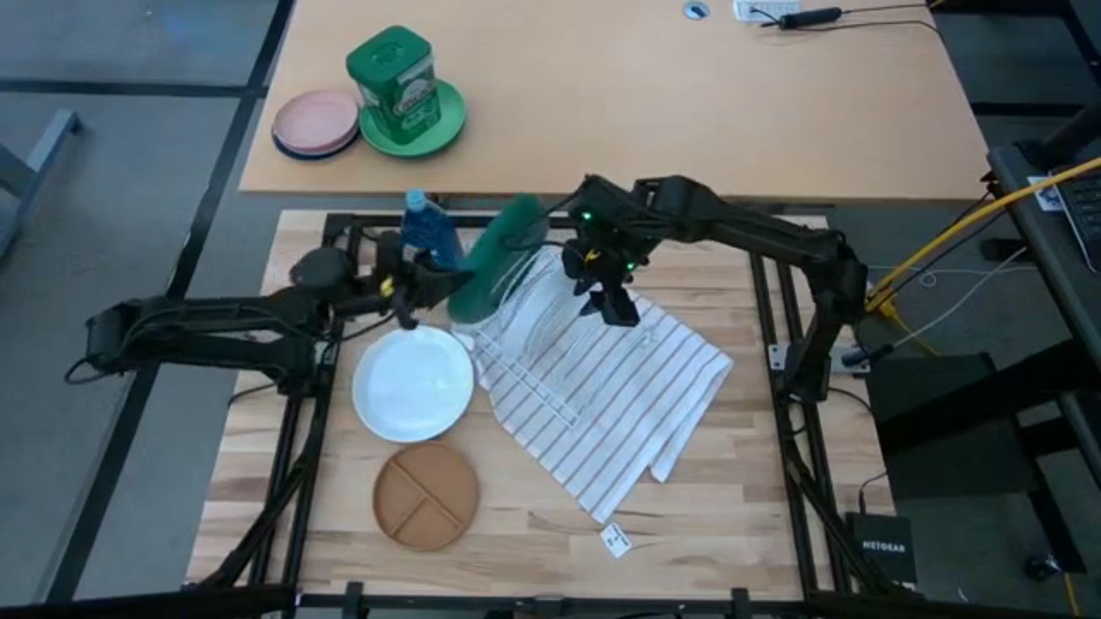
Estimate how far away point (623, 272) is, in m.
0.779
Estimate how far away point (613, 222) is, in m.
0.719
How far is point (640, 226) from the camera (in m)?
0.685
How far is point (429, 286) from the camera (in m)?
0.782
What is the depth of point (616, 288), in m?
0.794
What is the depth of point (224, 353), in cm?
83.8
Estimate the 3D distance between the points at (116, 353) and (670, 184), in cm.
74.3
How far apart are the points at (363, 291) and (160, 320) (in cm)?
25.3
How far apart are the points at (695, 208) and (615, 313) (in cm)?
18.0
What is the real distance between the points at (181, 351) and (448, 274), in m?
0.404
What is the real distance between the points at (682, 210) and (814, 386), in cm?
45.6
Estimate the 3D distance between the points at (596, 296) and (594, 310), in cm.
4.6
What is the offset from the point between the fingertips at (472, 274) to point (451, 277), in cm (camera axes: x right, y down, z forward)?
-2.8, 0.6, -1.1
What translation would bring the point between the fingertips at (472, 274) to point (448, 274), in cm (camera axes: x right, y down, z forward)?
-3.3, 0.1, -0.9
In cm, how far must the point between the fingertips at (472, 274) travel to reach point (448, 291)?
4.2
